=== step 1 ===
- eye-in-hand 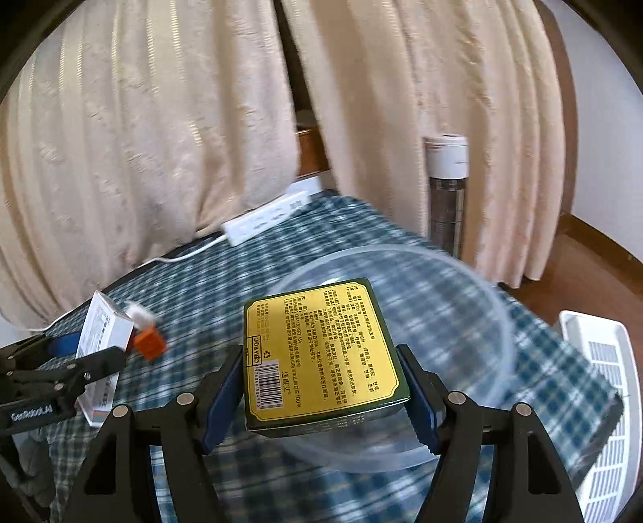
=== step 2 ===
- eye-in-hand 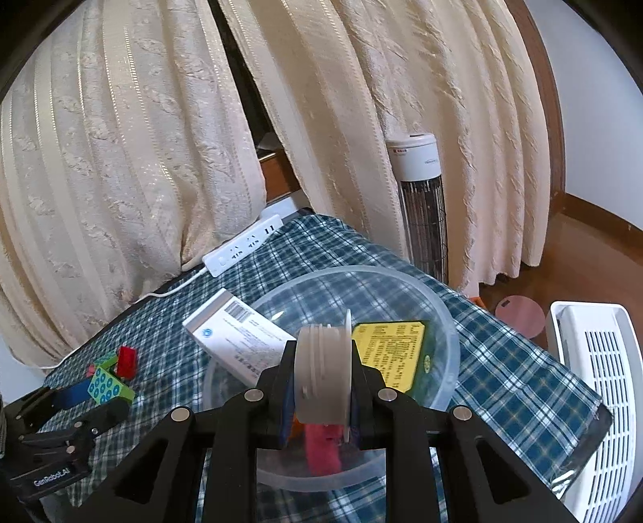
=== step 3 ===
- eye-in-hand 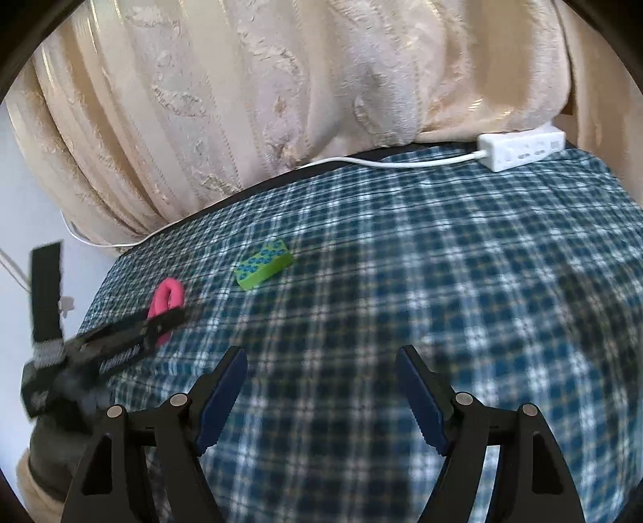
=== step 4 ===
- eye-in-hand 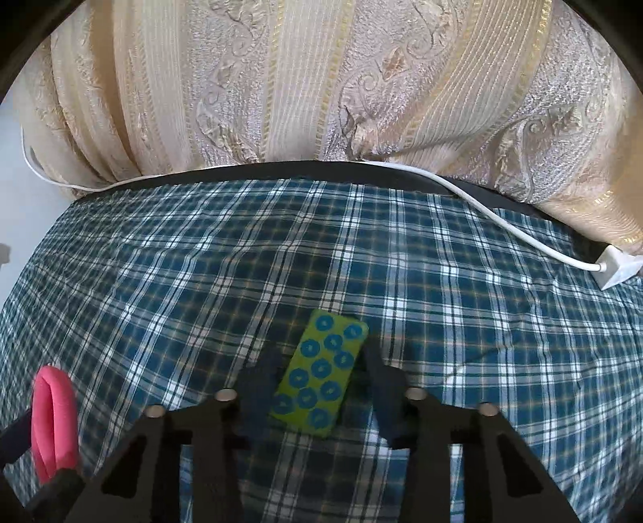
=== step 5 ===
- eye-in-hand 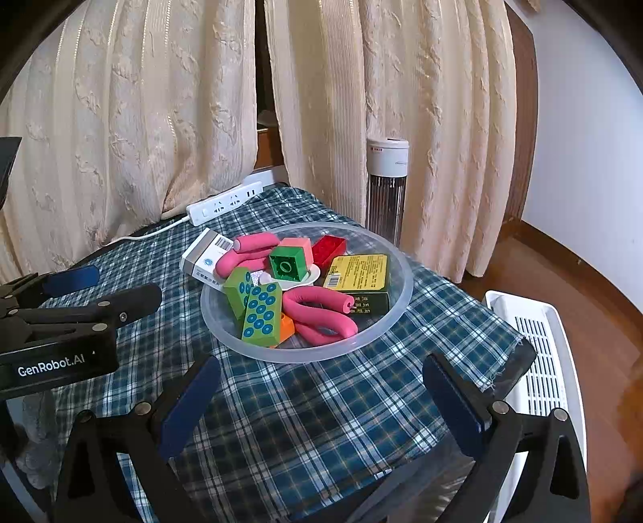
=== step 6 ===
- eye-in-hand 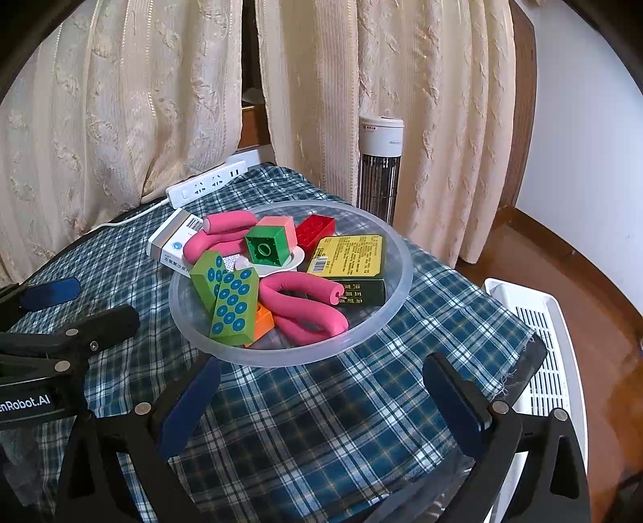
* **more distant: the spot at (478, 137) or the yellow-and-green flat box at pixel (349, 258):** spot at (478, 137)
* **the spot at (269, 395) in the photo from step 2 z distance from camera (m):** 0.079
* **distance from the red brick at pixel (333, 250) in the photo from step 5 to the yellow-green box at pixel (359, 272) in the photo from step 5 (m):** 0.079
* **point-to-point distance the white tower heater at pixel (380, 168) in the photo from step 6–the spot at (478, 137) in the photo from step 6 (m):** 0.646
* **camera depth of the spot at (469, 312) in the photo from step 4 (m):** 0.139
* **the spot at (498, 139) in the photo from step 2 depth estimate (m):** 0.636
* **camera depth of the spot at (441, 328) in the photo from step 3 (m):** 0.150
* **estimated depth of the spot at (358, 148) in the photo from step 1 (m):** 0.514
